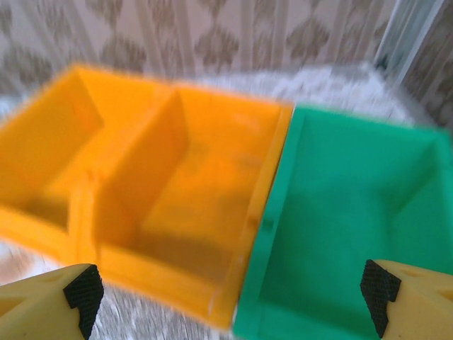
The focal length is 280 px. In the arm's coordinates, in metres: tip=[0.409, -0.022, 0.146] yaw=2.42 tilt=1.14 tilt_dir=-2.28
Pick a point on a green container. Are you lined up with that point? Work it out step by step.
Green container: at (362, 191)
Spot straight below the gripper: (236, 324)
Offset right in the picture ≈ 0.128 m
Offset up in the picture ≈ 0.124 m
Picture right, in the arm's axes = (cos(yaw), sin(yaw)) = (cos(2.42), sin(2.42)) = (-0.751, 0.661)
Picture up, in the arm's axes = (-sin(yaw), cos(yaw)) = (-0.661, -0.751)
Move = offset right × picture right + offset up × picture up = 0.128 × (-0.751, 0.661) + 0.124 × (-0.661, -0.751) = (-0.178, -0.009) m
New position = tip + move = (0.409, -0.022) + (-0.178, -0.009) = (0.231, -0.031) m
Distance to move = √((-0.178)² + (-0.009)²) = 0.178 m
Lined up (within 0.02 m)? 0.178 ≥ 0.02, so no
